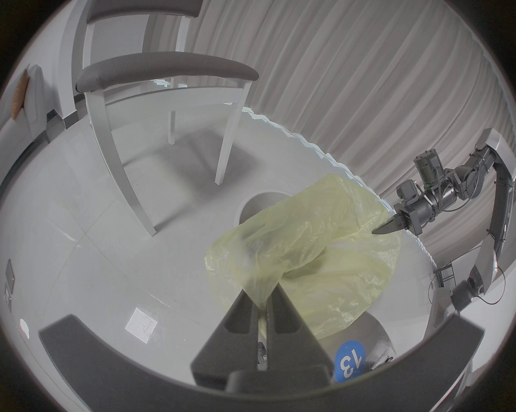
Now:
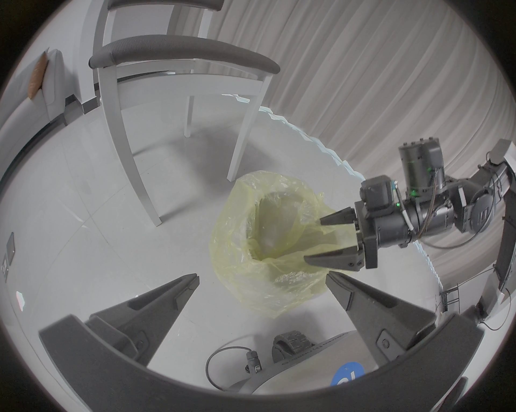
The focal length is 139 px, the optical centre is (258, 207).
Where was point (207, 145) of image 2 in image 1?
[192, 151]
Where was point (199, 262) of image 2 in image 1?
[197, 266]
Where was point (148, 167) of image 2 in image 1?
[137, 178]
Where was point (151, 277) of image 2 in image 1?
[153, 285]
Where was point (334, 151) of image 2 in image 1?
[317, 145]
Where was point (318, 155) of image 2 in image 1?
[301, 151]
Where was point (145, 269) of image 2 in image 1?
[147, 278]
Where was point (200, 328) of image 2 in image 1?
[207, 327]
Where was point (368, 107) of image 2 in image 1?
[347, 100]
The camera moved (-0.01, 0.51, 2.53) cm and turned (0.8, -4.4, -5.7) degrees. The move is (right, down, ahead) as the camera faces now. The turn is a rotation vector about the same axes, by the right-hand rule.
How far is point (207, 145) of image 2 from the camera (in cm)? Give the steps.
Same point in image 1: (192, 151)
Lens distortion: too large to triangulate
Depth by eye ~ 65.5 cm
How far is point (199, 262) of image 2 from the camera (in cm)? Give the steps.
Same point in image 1: (197, 266)
Lens distortion: too large to triangulate
Depth by eye ~ 37.8 cm
